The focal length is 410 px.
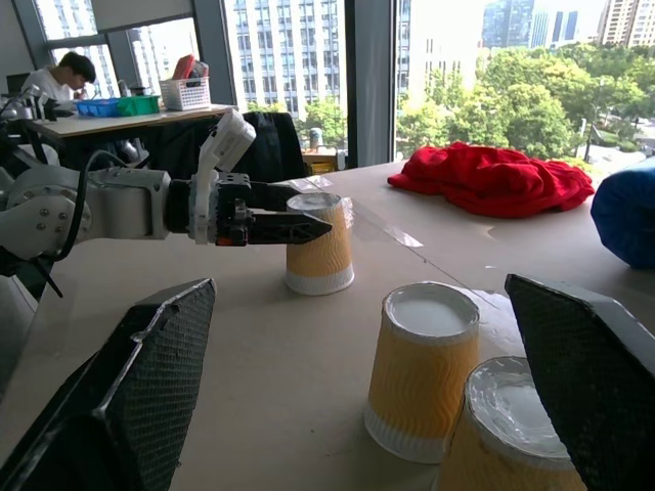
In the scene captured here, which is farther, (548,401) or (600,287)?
(600,287)

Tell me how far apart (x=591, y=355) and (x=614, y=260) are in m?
0.444

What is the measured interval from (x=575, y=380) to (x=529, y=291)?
22 millimetres

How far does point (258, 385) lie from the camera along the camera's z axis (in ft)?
0.938

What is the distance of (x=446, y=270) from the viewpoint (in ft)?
1.409

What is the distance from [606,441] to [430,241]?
438mm

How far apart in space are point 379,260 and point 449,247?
0.303 ft

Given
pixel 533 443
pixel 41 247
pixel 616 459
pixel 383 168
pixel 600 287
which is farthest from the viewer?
pixel 383 168

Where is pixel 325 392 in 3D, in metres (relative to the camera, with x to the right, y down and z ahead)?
(0.003, 0.100, 0.275)

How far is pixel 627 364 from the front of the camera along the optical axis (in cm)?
6.1

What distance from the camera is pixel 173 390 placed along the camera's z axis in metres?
0.074

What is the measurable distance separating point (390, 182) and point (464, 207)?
0.163m

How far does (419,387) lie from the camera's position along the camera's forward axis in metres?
0.216

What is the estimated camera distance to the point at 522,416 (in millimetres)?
156

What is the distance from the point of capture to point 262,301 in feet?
1.231

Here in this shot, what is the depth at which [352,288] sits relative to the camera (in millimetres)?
398

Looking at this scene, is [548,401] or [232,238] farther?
[232,238]

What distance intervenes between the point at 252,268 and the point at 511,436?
0.327m

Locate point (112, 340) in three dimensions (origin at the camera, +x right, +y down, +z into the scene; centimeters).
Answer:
(-3.5, 1.6, 6.7)

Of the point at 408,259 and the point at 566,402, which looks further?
the point at 408,259

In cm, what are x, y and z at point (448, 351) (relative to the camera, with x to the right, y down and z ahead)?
(6.5, 5.4, 20.6)

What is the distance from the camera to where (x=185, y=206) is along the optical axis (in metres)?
0.348

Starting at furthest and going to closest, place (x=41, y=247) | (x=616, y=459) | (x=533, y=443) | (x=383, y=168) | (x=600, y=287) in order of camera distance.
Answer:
(x=383, y=168) → (x=600, y=287) → (x=41, y=247) → (x=533, y=443) → (x=616, y=459)
